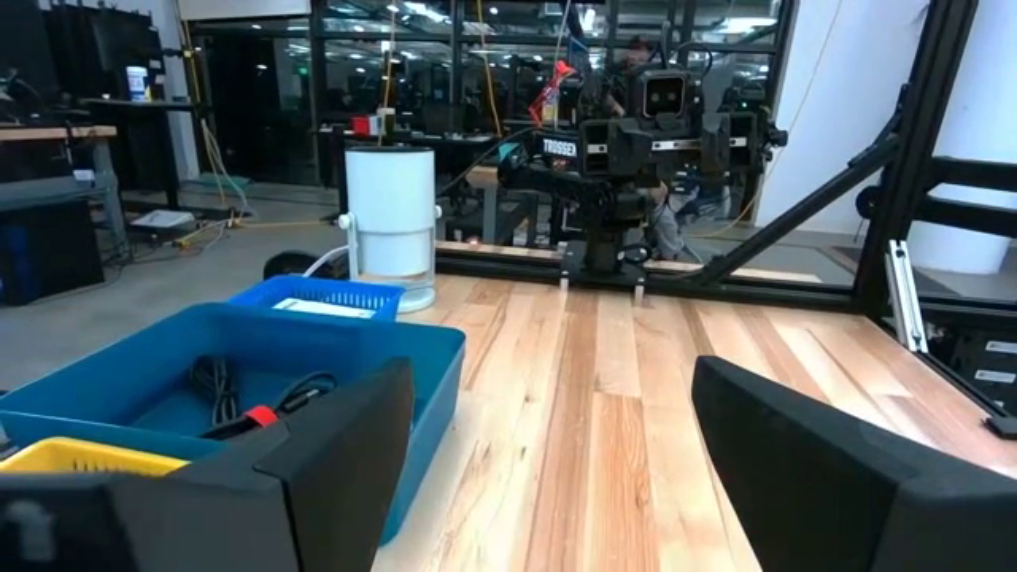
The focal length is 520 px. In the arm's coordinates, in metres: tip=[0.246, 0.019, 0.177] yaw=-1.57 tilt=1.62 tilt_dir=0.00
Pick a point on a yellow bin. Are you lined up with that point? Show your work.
Yellow bin: at (58, 455)
Going straight down, the gripper lands: below the image
Offset right in the image ≈ -0.250 m
Offset up in the image ≈ 0.139 m
Image right, in the arm's axes = (cos(yaw), sin(yaw)) = (cos(-1.57), sin(-1.57)) = (0.001, -1.000)
Image up, in the arm's axes = (-sin(yaw), cos(yaw)) = (1.000, 0.001)
Move = offset right × image right + offset up × image up = -0.250 × (0.001, -1.000) + 0.139 × (1.000, 0.001) = (0.139, 0.250) m
New position = tip + move = (0.246, 0.019) + (0.139, 0.250) = (0.385, 0.269) m
Distance to move = √(0.139² + 0.250²) = 0.286 m
Lined up (within 0.02 m)? 0.286 ≥ 0.02, so no
